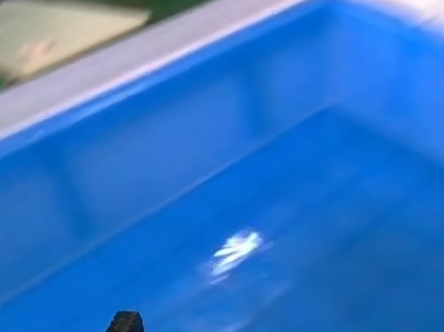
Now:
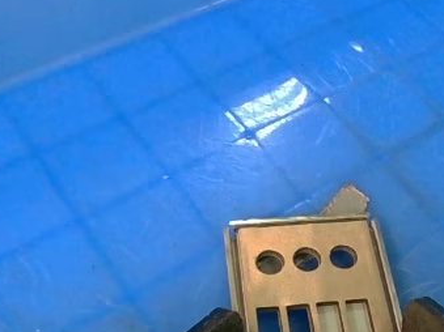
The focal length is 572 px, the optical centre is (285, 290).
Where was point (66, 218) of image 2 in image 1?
out of view
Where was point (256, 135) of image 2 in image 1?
out of view
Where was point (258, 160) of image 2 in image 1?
out of view
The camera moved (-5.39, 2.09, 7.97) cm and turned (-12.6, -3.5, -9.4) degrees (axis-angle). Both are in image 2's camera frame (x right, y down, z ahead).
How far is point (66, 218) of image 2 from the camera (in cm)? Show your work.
Match in image 1: out of view, so can't triangulate
Depth by eye ≈ 20.9 cm
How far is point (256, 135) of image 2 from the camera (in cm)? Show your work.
Match in image 1: out of view, so can't triangulate
Depth by eye ≈ 23.4 cm
